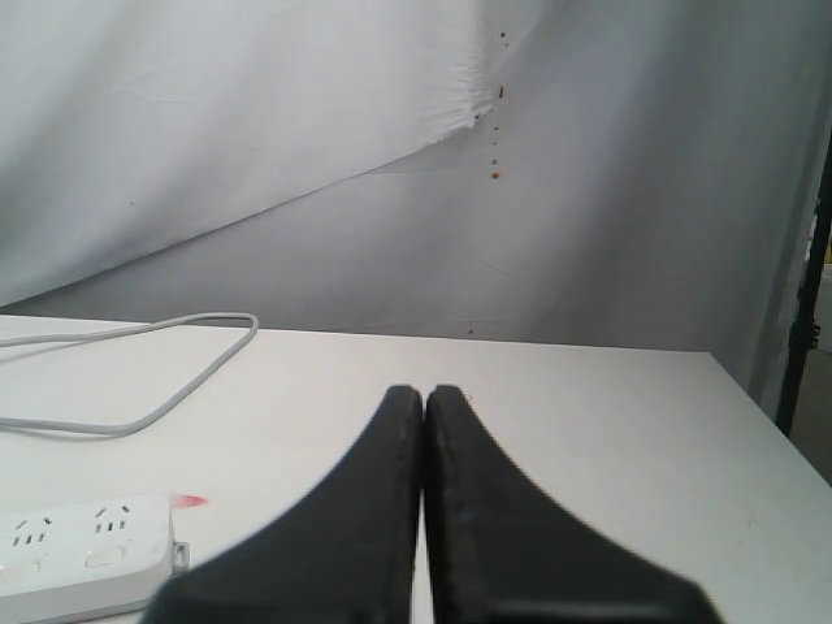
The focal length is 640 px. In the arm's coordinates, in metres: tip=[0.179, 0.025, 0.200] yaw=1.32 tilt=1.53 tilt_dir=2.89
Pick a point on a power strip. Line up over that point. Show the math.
Power strip: pixel (85, 553)
Going straight down, the gripper lands: below the picture
Error right in the picture ≈ -0.168 m
Error up in the picture ≈ 0.167 m
Picture right, in the arm's axes = (cos(yaw), sin(yaw)) = (cos(1.32), sin(1.32)) = (0.248, 0.969)
Picture up, in the arm's axes = (-sin(yaw), cos(yaw)) = (-0.969, 0.248)
Move = error right × picture right + error up × picture up = -0.168 × (0.248, 0.969) + 0.167 × (-0.969, 0.248) = (-0.203, -0.121) m
Target = tip + move = (0.179, 0.025) + (-0.203, -0.121) = (-0.024, -0.096) m
Length of the move = √((-0.203)² + (-0.121)²) = 0.236 m
Already lined up (within 0.02 m)? 0.236 ≥ 0.02, so no
